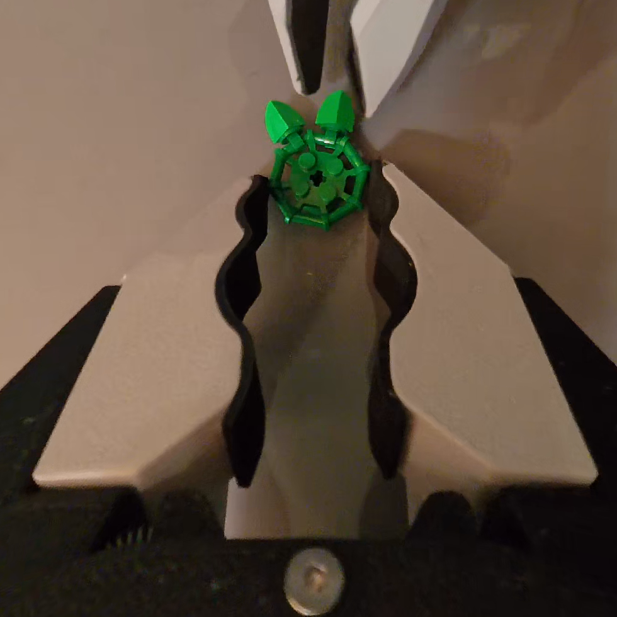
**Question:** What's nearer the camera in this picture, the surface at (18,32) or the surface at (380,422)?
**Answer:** surface at (380,422)

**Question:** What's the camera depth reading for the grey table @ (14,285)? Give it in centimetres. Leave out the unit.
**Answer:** 15.6

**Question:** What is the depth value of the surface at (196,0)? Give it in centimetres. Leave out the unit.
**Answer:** 15.7

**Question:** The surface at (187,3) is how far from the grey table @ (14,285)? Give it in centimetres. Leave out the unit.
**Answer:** 10.6

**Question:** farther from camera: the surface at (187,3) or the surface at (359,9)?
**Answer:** surface at (187,3)

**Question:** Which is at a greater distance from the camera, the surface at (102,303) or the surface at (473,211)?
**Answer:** surface at (473,211)

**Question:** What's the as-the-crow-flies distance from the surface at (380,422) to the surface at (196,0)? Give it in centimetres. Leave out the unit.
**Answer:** 15.0

